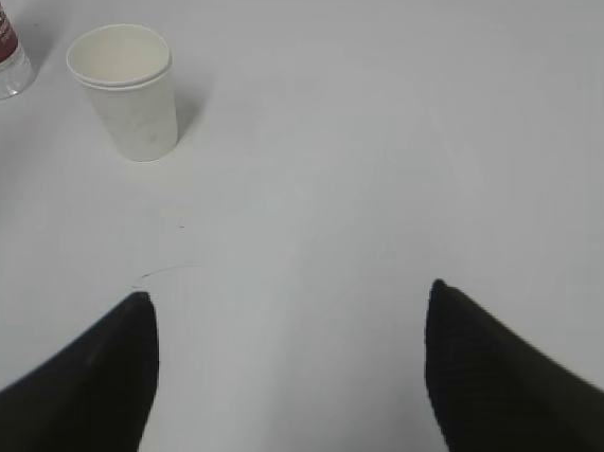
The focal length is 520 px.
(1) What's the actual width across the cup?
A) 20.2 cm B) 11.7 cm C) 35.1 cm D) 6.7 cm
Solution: D)
